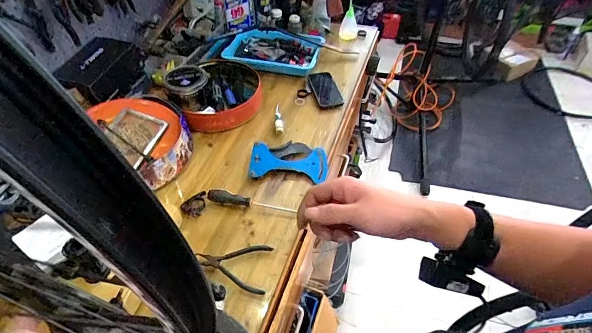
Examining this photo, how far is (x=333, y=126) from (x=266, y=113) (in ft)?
0.676

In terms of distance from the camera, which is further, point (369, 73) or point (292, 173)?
point (369, 73)

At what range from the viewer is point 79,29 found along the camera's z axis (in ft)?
3.226

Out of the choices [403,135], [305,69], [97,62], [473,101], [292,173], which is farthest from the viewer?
[473,101]

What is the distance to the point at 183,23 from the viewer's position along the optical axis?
128.4cm

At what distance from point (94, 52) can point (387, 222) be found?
3.264 feet

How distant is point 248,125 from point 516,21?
223.4 centimetres

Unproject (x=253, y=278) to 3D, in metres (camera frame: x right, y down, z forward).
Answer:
(-0.085, 0.224, 0.715)

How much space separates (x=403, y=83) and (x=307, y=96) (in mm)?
1512

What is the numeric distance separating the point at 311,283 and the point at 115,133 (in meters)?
0.712

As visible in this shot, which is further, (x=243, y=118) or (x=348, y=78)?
(x=348, y=78)

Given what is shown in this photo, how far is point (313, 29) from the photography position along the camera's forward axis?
4.847 ft

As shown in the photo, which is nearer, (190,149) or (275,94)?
(190,149)

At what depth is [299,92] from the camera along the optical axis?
111.9cm

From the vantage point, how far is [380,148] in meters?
2.027

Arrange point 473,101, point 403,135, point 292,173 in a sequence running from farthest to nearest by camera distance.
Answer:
point 473,101
point 403,135
point 292,173

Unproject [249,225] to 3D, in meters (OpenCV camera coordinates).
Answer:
(-0.104, 0.133, 0.803)

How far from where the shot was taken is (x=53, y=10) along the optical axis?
91.4 centimetres

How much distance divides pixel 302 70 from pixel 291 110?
0.194 meters

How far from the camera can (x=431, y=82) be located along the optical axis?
239.5 cm

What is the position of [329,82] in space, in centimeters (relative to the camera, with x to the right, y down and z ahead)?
(11.0, -27.6, 117.9)

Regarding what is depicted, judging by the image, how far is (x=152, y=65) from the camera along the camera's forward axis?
1.136 metres

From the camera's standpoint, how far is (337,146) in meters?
1.108
